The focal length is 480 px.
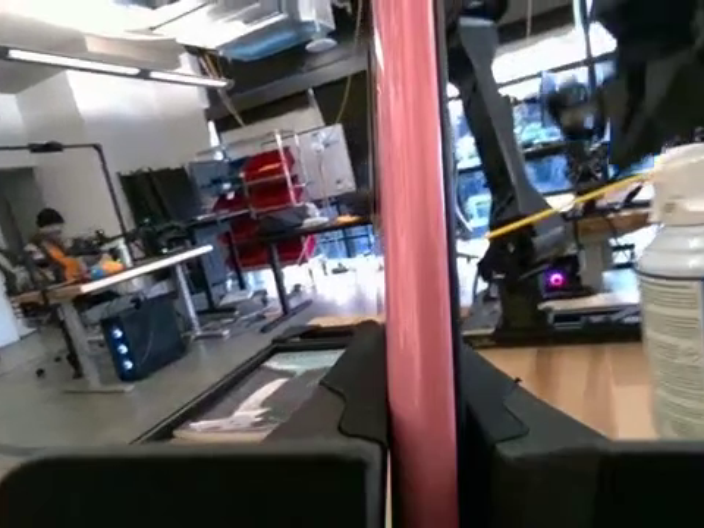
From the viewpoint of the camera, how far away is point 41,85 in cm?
454.6

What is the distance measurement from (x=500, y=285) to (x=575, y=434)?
0.548m

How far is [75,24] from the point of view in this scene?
13.310 feet

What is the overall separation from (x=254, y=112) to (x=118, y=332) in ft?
8.331

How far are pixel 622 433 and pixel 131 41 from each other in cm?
512.2

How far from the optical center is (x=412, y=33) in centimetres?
7.2

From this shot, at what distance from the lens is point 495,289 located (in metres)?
0.605

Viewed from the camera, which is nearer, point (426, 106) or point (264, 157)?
point (426, 106)

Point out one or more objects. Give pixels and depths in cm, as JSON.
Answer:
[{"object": "thin pink rod", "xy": [415, 220], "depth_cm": 6.9}]

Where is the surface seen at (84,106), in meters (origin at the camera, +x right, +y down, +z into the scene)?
(-2.463, -1.453, 4.428)

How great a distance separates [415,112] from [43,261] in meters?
4.208

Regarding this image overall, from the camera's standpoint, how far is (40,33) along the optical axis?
4.013 metres

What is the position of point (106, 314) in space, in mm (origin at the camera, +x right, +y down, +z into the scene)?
(-1828, 378, 3574)

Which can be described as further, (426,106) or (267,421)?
(267,421)

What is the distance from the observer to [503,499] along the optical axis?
53 millimetres

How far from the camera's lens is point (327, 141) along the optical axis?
446.1 centimetres

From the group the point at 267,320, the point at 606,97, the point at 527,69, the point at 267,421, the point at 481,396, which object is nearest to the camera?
the point at 481,396

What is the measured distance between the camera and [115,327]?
353.9 centimetres
